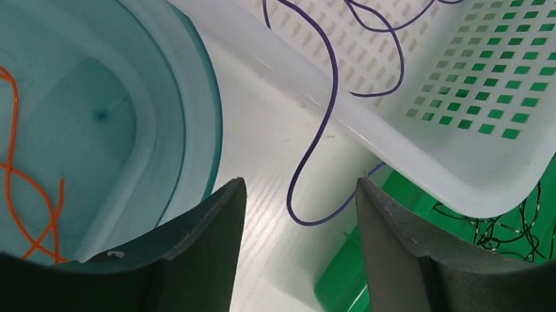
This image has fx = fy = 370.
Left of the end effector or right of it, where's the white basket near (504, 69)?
Right, as far as I can tell.
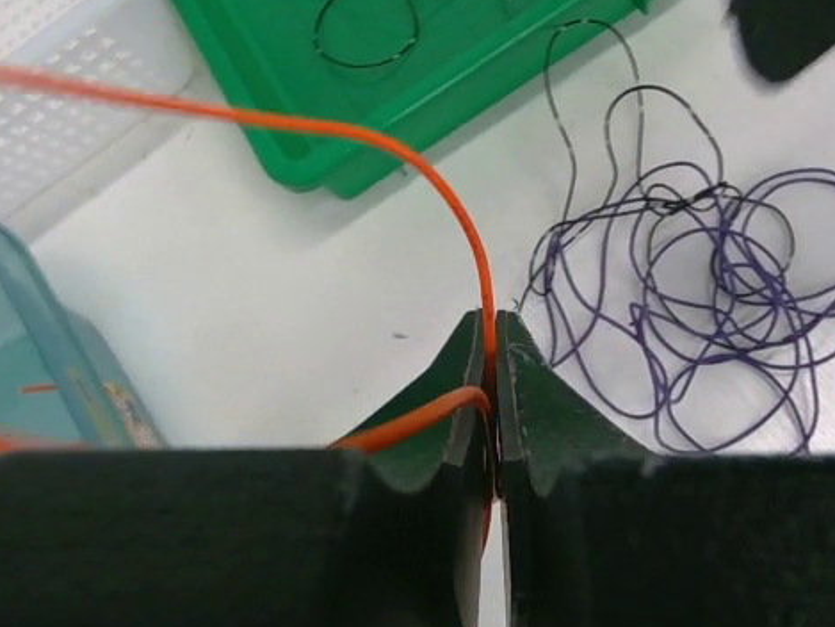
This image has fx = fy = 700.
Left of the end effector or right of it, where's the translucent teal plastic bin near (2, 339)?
Left, as far as I can tell.
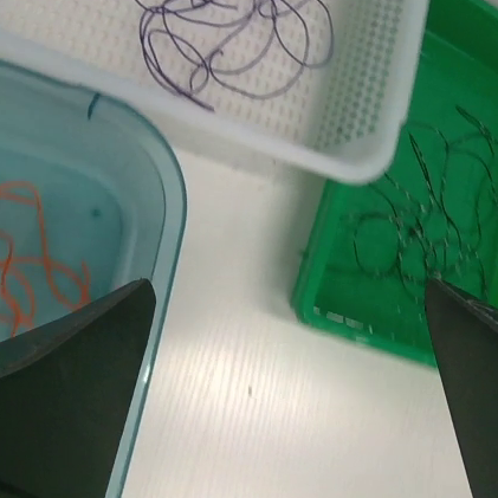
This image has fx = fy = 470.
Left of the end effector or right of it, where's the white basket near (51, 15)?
Left, as far as I can tell.
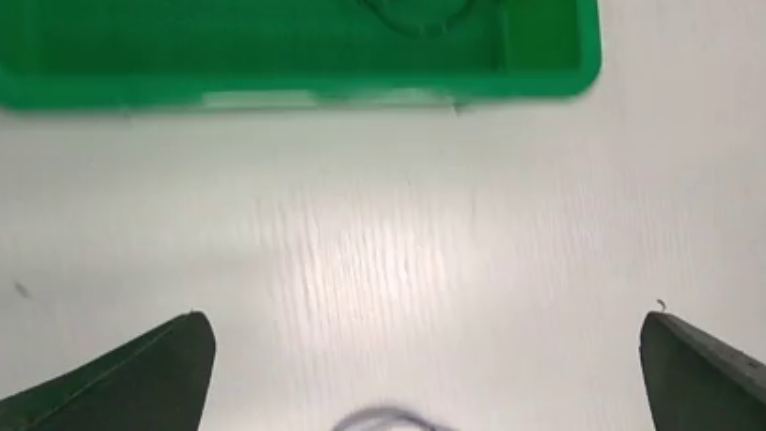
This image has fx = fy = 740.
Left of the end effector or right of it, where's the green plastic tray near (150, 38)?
Left, as far as I can tell.
